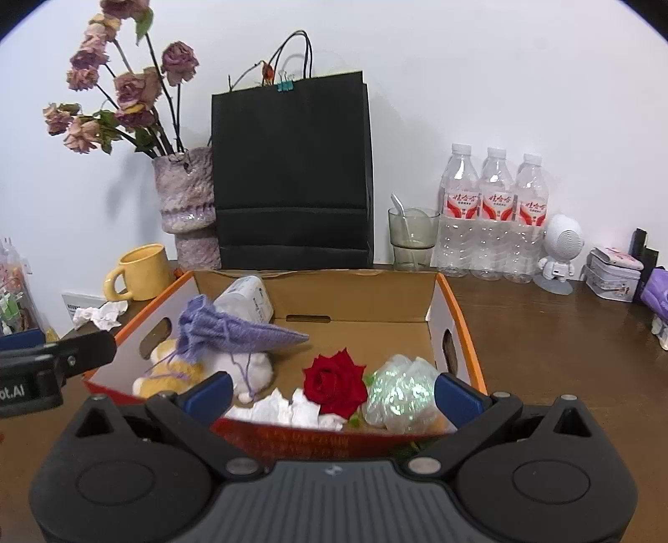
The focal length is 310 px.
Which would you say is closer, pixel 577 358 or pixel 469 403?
pixel 469 403

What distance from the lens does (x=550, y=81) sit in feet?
1.093

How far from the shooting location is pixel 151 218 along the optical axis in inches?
25.61

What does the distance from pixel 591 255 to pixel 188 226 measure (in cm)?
76.3

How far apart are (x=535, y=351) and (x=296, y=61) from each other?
0.589 m

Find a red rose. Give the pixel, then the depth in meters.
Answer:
[334, 382], 0.245 meters

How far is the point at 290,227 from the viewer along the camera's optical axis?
46.4cm

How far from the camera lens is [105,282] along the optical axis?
0.421 meters

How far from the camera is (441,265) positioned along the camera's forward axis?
19.82 inches

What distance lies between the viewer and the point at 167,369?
0.780 feet

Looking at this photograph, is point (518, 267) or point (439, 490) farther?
point (518, 267)

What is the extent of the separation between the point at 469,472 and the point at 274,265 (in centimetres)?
47.3

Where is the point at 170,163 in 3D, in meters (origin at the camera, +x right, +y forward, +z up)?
(-0.281, 0.440, 0.235)

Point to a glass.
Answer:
(411, 240)

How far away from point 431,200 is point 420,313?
0.781 ft

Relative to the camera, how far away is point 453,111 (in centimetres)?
41.8

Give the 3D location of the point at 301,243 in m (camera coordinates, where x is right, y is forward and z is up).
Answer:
(-0.052, 0.473, 0.089)

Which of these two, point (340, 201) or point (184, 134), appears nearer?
point (340, 201)

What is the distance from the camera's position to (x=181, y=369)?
243 mm
